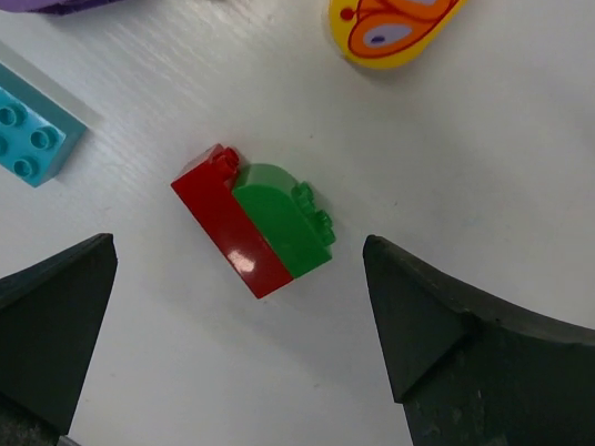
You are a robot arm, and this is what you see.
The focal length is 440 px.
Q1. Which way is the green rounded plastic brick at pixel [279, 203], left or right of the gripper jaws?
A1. right

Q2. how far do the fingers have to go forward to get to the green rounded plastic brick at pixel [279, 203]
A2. 2.6 cm

